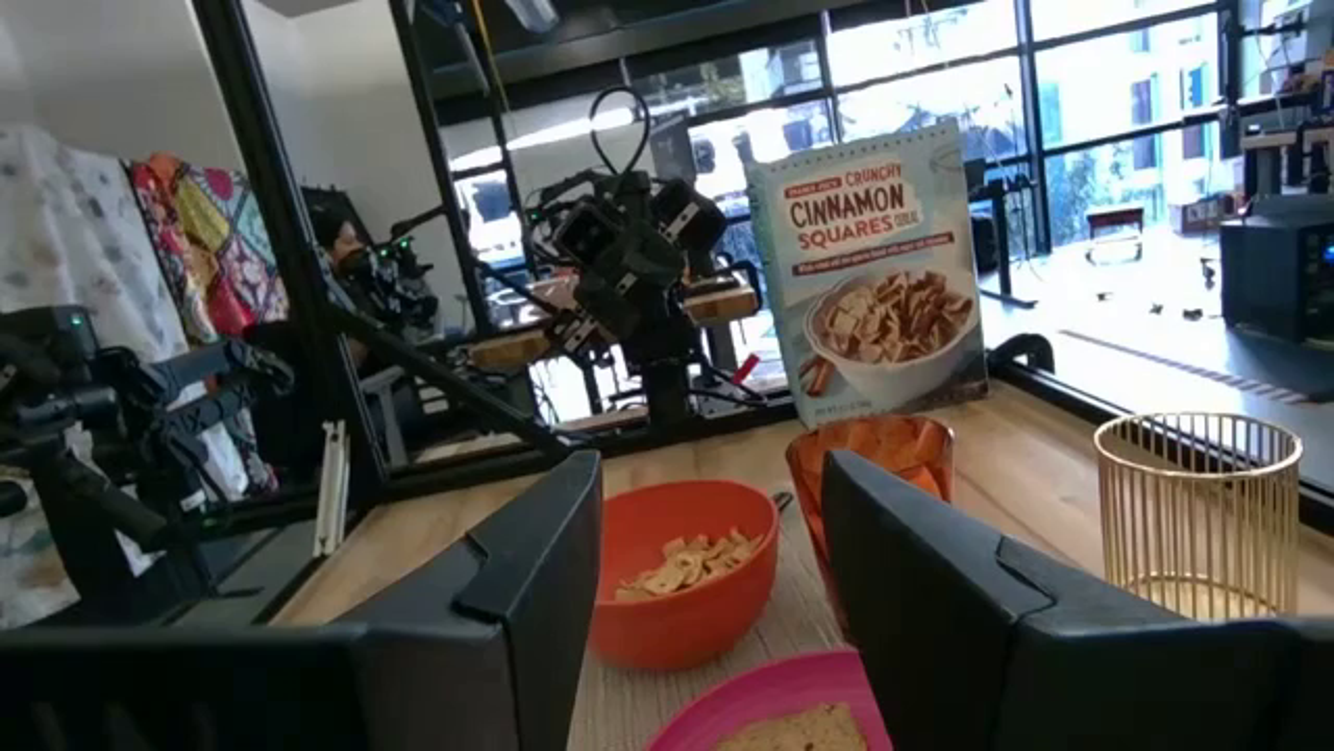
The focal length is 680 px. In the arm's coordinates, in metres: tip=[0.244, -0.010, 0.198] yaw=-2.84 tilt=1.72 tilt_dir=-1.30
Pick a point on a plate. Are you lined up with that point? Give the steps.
Plate: pixel (803, 681)
Spot straight below the gripper: below the image
Error right in the image: about 0.025 m
Error up in the image: about 0.197 m
Image right, in the arm's axes = (cos(yaw), sin(yaw)) = (cos(-2.84), sin(-2.84)) = (-0.955, -0.297)
Image up, in the arm's axes = (-sin(yaw), cos(yaw)) = (0.297, -0.955)
Move = error right * image right + error up * image up = 0.025 * (-0.955, -0.297) + 0.197 * (0.297, -0.955) = (0.035, -0.196) m
New position = tip + move = (0.244, -0.010) + (0.035, -0.196) = (0.279, -0.206) m
Length of the move = sqrt(0.035^2 + (-0.196)^2) = 0.199 m
Lined up (within 0.02 m)? 0.199 >= 0.02, so no
